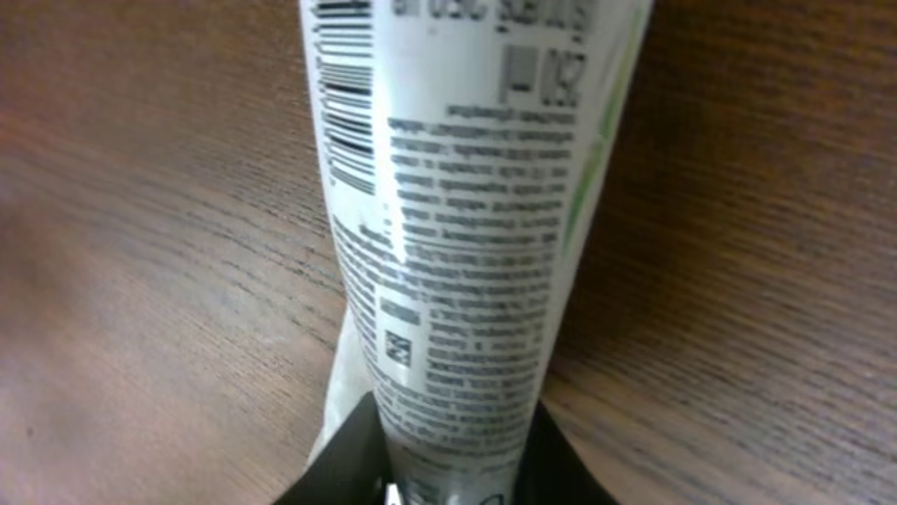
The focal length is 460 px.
tool tip to the barcode at (344,28) - 7 centimetres.
